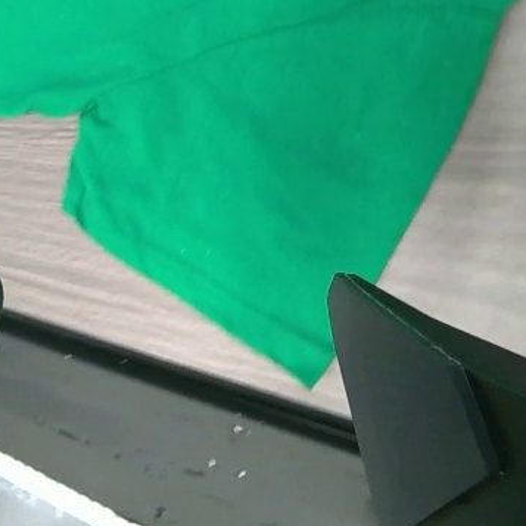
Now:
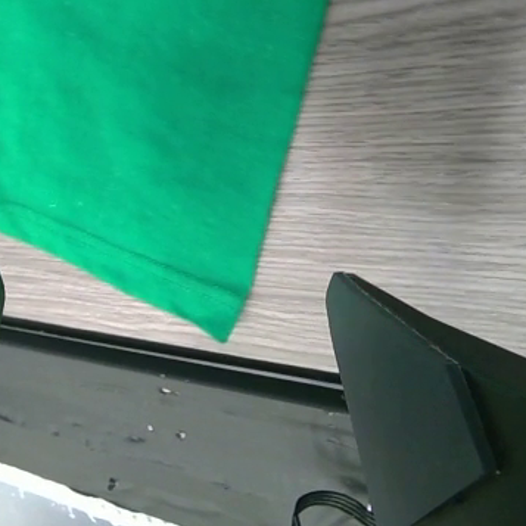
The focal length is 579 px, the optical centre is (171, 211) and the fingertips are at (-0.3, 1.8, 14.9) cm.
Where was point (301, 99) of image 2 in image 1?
[420, 204]
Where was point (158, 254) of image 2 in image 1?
[266, 305]
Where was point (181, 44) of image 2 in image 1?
[332, 147]
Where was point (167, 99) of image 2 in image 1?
[308, 184]
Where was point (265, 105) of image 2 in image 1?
[390, 203]
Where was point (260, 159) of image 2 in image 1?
[375, 243]
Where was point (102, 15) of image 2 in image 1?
[271, 113]
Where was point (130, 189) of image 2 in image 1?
[256, 248]
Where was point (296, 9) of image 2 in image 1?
[431, 138]
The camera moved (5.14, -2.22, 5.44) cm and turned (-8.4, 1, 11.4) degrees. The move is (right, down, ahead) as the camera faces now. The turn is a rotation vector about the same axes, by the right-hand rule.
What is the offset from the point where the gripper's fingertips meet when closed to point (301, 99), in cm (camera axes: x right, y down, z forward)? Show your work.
In image 1: (420, 204)
Lens distortion: small
Without the rotation = (420, 204) rotated by (8.4, -1, -11.4) degrees = (398, 70)
Shift in x = 398 − 301 = 97 px
Pixels from centre = 398 − 171 = 227 px
Depth = (focal length × move right − pixels from centre × move ahead) ÷ shift = (579 × 5.14 − 227 × 5.44) ÷ 97 = (2976.06 − 1234.88) ÷ 97 = 1741.18 ÷ 97 = 18.0 cm
Right of the camera = (x − centre x) × depth ÷ focal length = (301 − 171) × 18.0 ÷ 579 = 4.0 cm
Down from the camera = (y − centre y) × depth ÷ focal length = (99 − 211) × 18.0 ÷ 579 = -3.5 cm
Offset = (right, down, depth) − fingertips = (4.0, -3.5, 18.0) − (-0.3, 1.8, 14.9) = (4.3, -5.3, 3.1) cm
Between the fingers? no
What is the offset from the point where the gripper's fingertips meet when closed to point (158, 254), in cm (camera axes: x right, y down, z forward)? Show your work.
In image 1: (266, 305)
Lens distortion: small
Without the rotation = (266, 305) rotated by (8.4, -1, -11.4) degrees = (263, 200)
Shift in x = 263 − 158 = 105 px
Pixels from centre = 263 − 171 = 92 px
Depth = (focal length × move right − pixels from centre × move ahead) ÷ shift = (579 × 5.14 − 92 × 5.44) ÷ 105 = (2976.06 − 500.48) ÷ 105 = 2475.58 ÷ 105 = 23.6 cm
Right of the camera = (x − centre x) × depth ÷ focal length = (158 − 171) × 23.6 ÷ 579 = -0.5 cm
Down from the camera = (y − centre y) × depth ÷ focal length = (254 − 211) × 23.6 ÷ 579 = 1.8 cm
Offset = (right, down, depth) − fingertips = (-0.5, 1.8, 23.6) − (-0.3, 1.8, 14.9) = (-0.2, 0.0, 8.7) cm
Between the fingers? no
